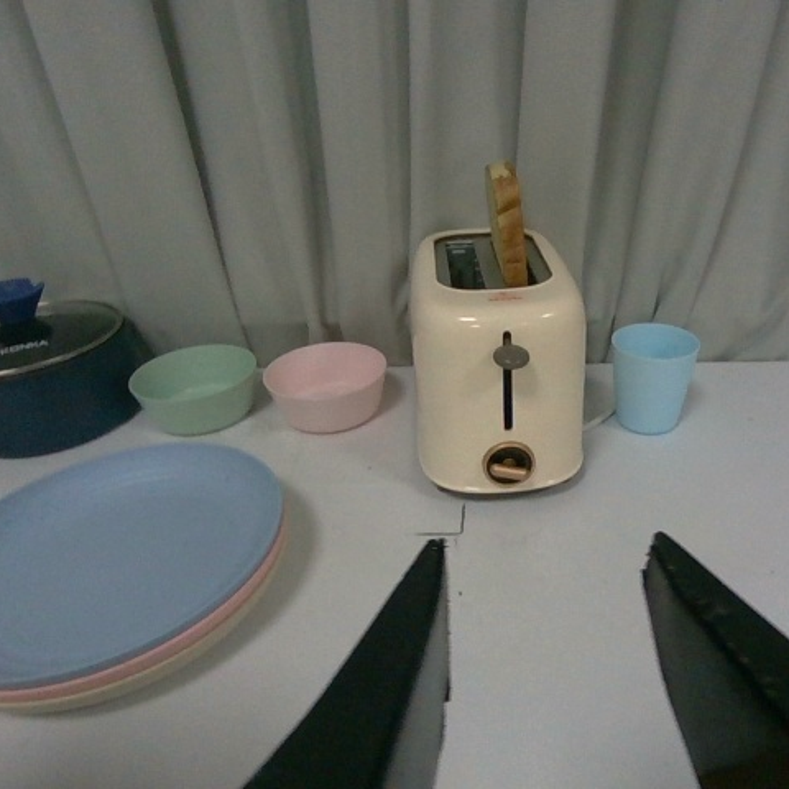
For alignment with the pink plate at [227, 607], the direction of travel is left.
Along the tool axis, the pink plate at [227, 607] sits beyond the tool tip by 7.6 inches.
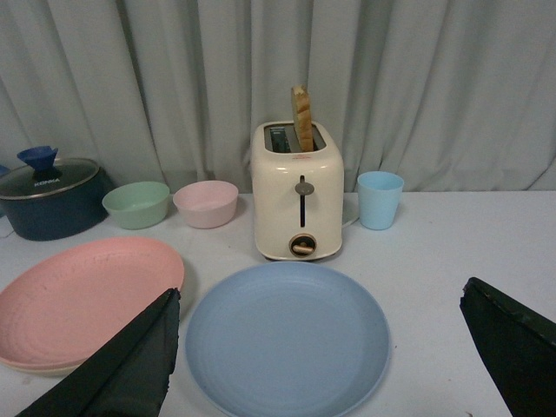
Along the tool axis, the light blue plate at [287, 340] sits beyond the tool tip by 7.7 inches.
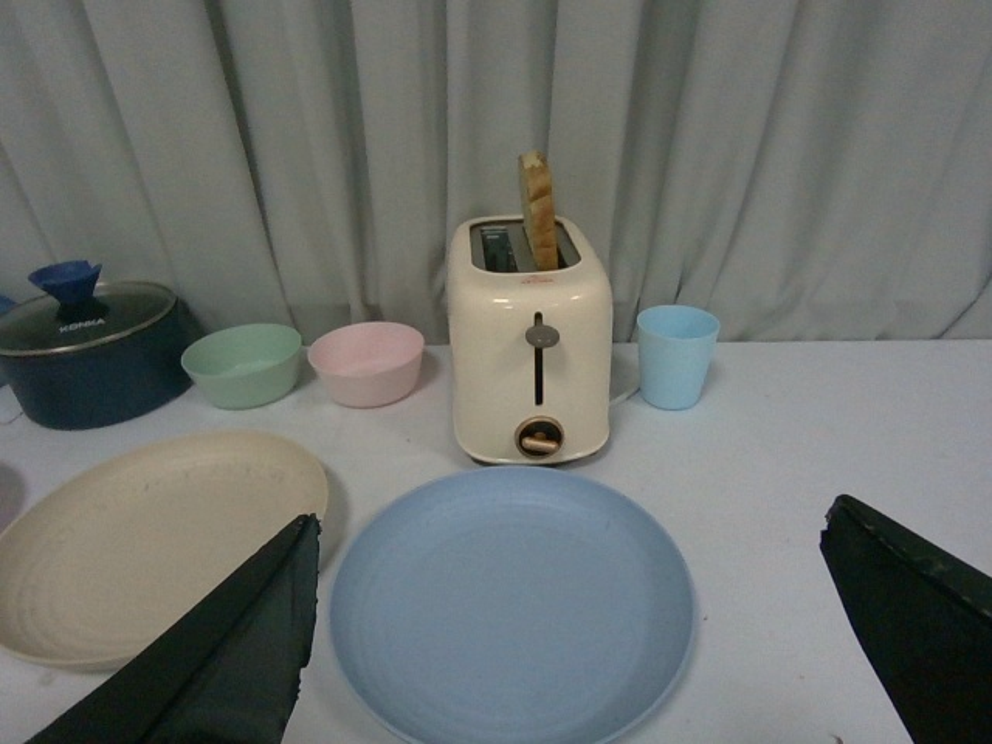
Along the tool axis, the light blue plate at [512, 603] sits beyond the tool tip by 7.8 inches.
